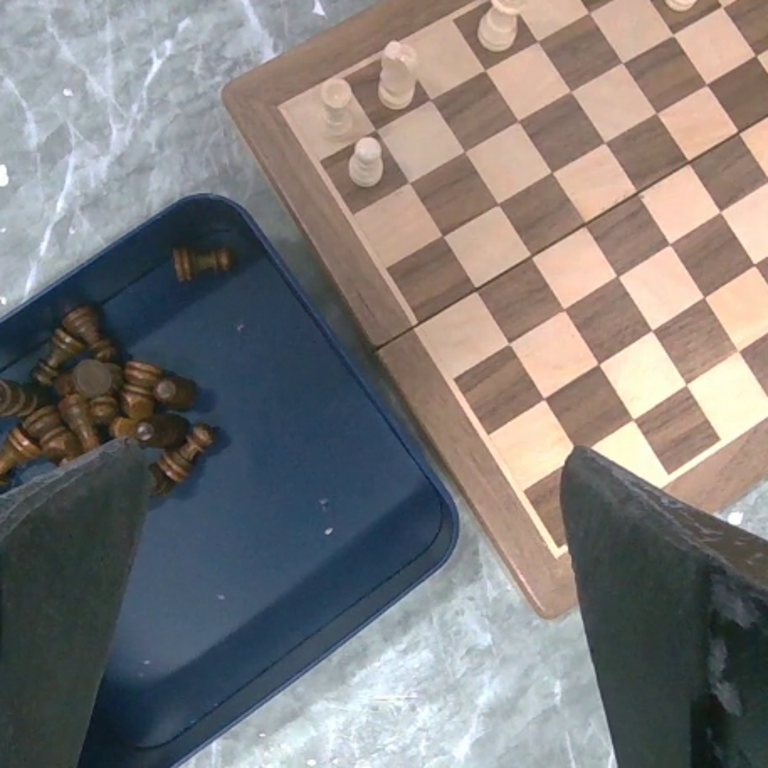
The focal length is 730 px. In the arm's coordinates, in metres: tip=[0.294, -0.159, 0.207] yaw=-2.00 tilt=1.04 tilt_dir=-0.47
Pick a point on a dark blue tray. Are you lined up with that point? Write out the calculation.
Dark blue tray: at (306, 528)
Where the gripper would land if lowered vertically: (340, 466)
Error right in the picture ≈ -0.015 m
Error up in the picture ≈ -0.029 m
Picture right, in the arm's axes = (cos(yaw), sin(yaw)) = (cos(-2.00), sin(-2.00)) = (-0.416, -0.909)
Picture up, in the arm's axes = (-sin(yaw), cos(yaw)) = (0.909, -0.416)
Move = error right × picture right + error up × picture up = -0.015 × (-0.416, -0.909) + (-0.029) × (0.909, -0.416) = (-0.020, 0.026) m
Goal = tip + move = (0.294, -0.159) + (-0.020, 0.026) = (0.274, -0.133) m
Distance to move = √((-0.020)² + 0.026²) = 0.033 m
Lined up (within 0.02 m)? 0.033 ≥ 0.02, so no
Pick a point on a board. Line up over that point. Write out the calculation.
Board: at (657, 239)
Where the gripper would land if lowered vertically: (340, 466)
Error right in the picture ≈ 0.148 m
Error up in the picture ≈ 0.107 m
Picture right, in the arm's axes = (cos(yaw), sin(yaw)) = (cos(-2.00), sin(-2.00)) = (-0.416, -0.909)
Picture up, in the arm's axes = (-sin(yaw), cos(yaw)) = (0.909, -0.416)
Move = error right × picture right + error up × picture up = 0.148 × (-0.416, -0.909) + 0.107 × (0.909, -0.416) = (0.036, -0.179) m
Goal = tip + move = (0.294, -0.159) + (0.036, -0.179) = (0.330, -0.338) m
Distance to move = √(0.036² + (-0.179)²) = 0.183 m
Lined up before moving (within 0.02 m)? 0.183 ≥ 0.02, so no
